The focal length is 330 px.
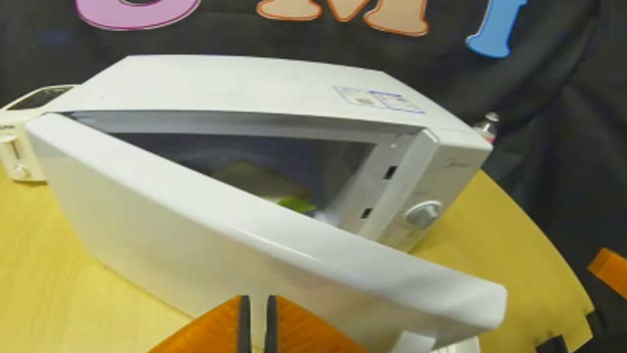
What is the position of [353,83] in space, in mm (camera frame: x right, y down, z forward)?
(49, -121, 356)

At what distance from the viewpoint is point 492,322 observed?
0.121 meters

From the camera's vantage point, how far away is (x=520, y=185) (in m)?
0.959

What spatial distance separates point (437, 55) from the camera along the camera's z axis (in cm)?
63.9

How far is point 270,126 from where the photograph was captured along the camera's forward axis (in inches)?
9.42

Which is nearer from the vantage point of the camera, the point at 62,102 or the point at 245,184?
the point at 62,102

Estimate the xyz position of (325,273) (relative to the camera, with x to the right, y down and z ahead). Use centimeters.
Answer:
(0.6, 4.8, 13.6)

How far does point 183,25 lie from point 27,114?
329 mm

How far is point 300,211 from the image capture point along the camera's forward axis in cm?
37.9

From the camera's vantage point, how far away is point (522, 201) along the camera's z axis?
0.962 m

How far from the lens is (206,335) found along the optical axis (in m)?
0.094

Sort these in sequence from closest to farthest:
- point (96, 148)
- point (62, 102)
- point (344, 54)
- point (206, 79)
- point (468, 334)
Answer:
point (468, 334) < point (96, 148) < point (62, 102) < point (206, 79) < point (344, 54)

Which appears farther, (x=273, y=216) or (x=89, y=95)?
(x=89, y=95)

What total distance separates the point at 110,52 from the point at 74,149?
0.483m

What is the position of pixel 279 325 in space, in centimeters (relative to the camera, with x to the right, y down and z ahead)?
(-1.1, 6.4, 10.9)

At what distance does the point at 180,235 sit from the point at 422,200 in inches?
9.50

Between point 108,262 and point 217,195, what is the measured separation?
233mm

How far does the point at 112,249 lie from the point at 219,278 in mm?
140

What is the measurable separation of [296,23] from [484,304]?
58.0 cm

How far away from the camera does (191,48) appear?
528mm

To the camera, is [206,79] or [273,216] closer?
[273,216]

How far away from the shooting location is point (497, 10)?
21.31 inches

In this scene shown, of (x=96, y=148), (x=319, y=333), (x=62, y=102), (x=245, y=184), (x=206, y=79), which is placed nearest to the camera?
(x=319, y=333)
